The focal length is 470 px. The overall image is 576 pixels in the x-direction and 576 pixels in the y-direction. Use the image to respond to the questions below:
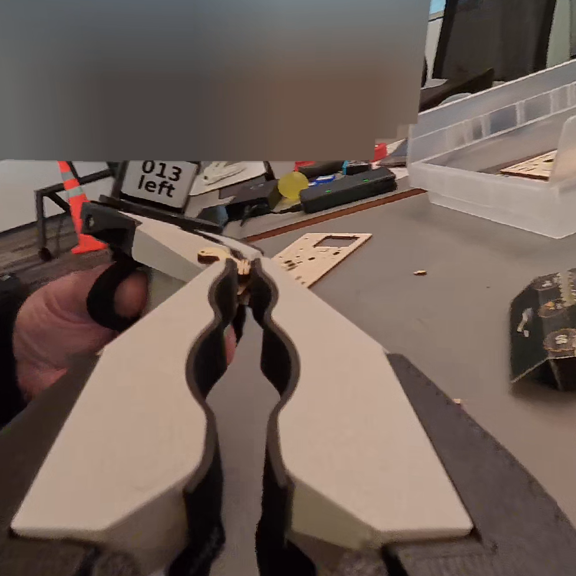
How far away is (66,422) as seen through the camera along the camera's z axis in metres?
0.074

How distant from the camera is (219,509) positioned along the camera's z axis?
0.796 feet

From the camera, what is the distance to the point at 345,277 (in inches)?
18.43

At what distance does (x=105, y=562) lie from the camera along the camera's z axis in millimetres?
55

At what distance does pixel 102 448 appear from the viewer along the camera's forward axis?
0.071 m

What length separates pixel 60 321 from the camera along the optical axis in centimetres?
25.0
